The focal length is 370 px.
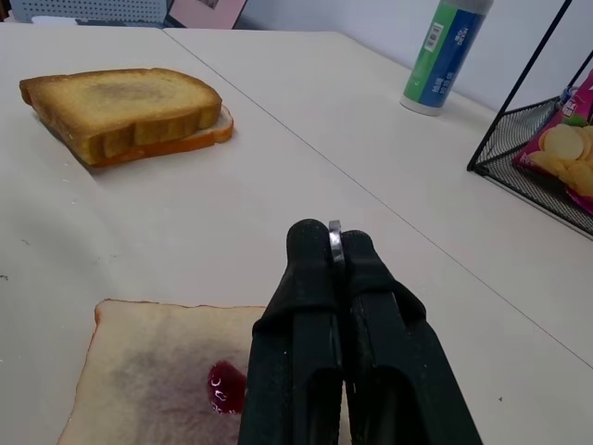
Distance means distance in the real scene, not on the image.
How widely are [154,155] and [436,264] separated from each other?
0.752ft

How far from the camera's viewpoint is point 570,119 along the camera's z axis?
1.107 ft

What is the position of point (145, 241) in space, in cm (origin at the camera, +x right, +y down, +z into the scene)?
(-8.9, 1.1, 21.9)

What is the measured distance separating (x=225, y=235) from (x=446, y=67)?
1.228ft

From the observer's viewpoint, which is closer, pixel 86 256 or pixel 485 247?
pixel 86 256

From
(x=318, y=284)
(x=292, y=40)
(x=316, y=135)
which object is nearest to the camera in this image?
(x=318, y=284)

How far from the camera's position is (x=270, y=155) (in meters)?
0.329

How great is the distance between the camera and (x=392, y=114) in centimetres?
46.8

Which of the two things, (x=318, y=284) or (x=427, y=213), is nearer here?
(x=318, y=284)

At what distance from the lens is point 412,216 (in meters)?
0.300

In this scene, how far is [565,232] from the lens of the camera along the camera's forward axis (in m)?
0.332

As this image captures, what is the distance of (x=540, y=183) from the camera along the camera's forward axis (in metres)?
0.399

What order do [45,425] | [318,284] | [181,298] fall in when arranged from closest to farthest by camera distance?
[318,284] < [45,425] < [181,298]

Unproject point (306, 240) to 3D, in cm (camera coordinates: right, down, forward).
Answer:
(0.3, 0.4, 8.7)

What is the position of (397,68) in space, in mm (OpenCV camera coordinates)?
(182, -275, 647)

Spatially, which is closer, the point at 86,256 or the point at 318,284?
the point at 318,284

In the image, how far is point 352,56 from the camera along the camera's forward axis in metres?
0.650

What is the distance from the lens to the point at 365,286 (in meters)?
0.073

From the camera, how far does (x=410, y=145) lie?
408 millimetres

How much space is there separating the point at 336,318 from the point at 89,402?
0.124 m

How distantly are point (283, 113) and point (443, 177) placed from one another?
0.180 metres

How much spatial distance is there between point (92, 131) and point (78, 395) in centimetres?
17.1

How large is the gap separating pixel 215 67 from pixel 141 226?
0.317 m
